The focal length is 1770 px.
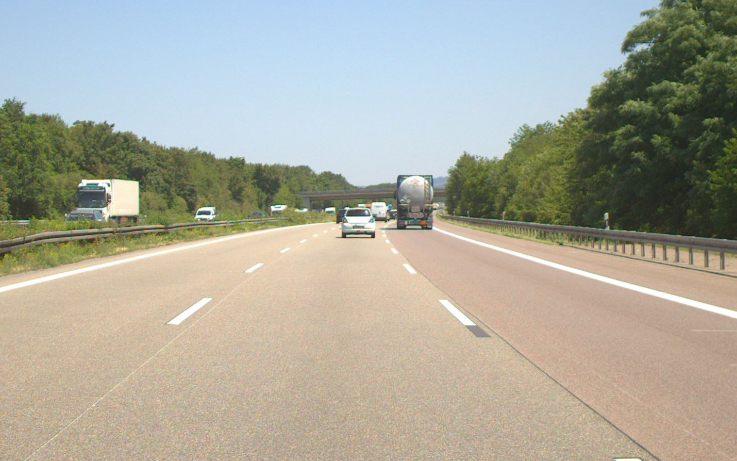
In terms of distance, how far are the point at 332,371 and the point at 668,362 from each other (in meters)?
3.56

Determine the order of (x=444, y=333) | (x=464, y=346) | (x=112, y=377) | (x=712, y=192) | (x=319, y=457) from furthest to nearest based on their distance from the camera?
(x=712, y=192) → (x=444, y=333) → (x=464, y=346) → (x=112, y=377) → (x=319, y=457)

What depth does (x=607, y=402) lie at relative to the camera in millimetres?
13976

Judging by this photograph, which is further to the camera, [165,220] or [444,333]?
[165,220]

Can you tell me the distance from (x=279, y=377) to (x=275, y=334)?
5.06 meters

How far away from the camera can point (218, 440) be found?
11537 millimetres

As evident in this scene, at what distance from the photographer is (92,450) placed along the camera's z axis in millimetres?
10951

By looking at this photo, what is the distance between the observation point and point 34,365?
1669 cm

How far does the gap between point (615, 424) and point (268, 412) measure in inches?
101

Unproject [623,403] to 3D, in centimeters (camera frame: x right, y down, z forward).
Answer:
(201, 135, 1396)

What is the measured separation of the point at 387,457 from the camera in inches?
428

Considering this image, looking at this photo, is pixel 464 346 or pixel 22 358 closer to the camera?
pixel 22 358

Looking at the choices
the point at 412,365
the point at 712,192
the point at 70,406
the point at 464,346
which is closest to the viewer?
the point at 70,406

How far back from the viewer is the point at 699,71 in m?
77.9

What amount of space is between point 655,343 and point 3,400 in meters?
8.89

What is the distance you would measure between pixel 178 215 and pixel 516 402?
66126 mm

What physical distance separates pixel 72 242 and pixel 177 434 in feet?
133

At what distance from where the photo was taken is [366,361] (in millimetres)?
17507

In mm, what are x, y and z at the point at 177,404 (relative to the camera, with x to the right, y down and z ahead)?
(-1464, 1325, 13509)

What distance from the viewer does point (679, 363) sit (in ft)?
57.5

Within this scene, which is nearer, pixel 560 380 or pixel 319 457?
pixel 319 457

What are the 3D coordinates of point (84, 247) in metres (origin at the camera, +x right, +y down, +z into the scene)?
(-7.90, 0.48, 49.02)

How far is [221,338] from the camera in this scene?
2049 centimetres
